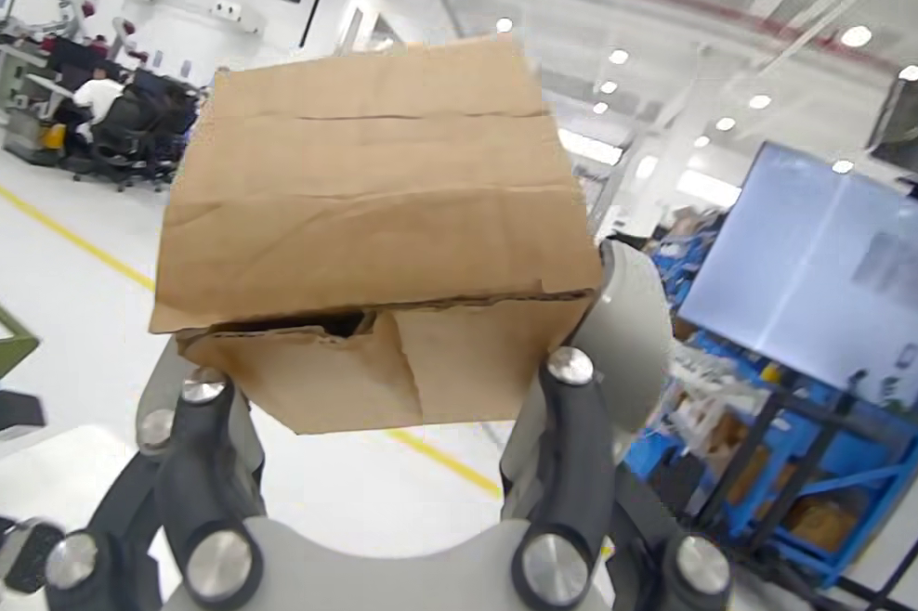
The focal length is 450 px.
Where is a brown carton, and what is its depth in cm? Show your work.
Pixel: (374, 247)
Endpoints: (160, 253), (585, 223)
Apparent size = √((585 - 160)² + (253 - 223)²) = 426 px
Real size ≈ 8.0 cm
Depth = focal length · real size / apparent size = 450 · 8.0 / 426 = 8.5 cm
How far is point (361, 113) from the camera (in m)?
0.101
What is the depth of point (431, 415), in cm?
12.2
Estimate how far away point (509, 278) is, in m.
0.080
